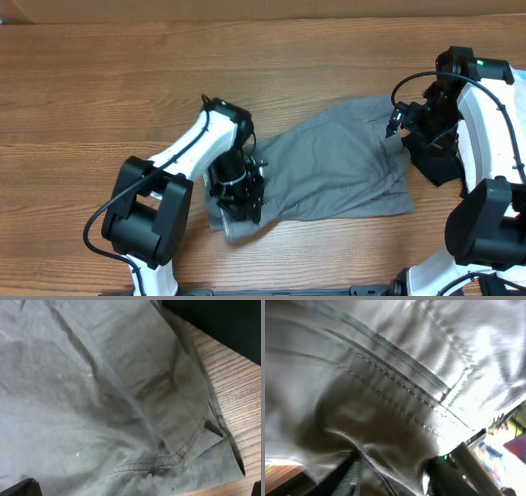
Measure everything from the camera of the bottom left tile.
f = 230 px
Q: Right or left: which way to slide the gripper toward the black garment seen at (259, 319)?
A: Right, as far as I can tell.
Q: From this vantage point, how far off is the black garment seen at (259, 319)?
A: Close to 166 millimeters.
